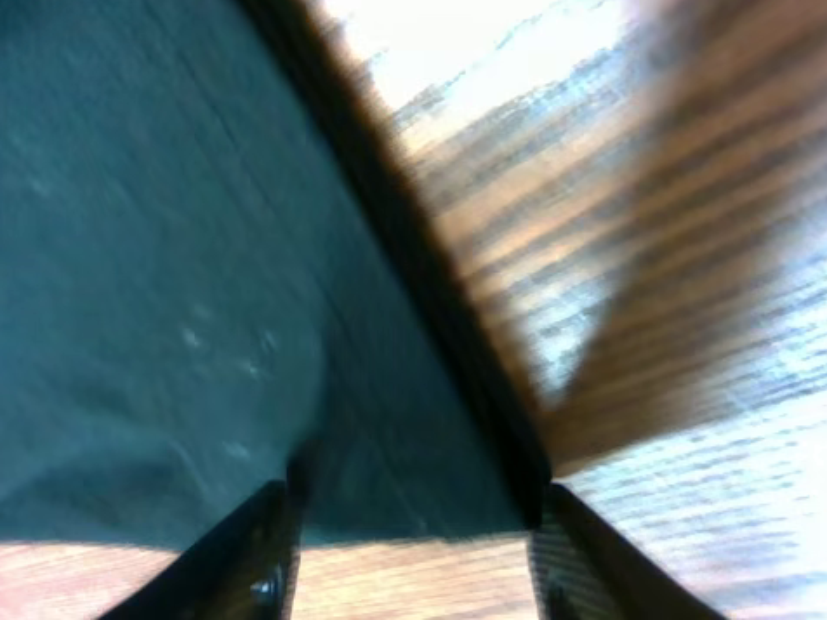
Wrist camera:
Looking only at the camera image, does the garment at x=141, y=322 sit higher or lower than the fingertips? higher
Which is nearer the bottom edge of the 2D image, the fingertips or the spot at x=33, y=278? the fingertips
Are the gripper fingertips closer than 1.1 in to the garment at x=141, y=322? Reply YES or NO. NO
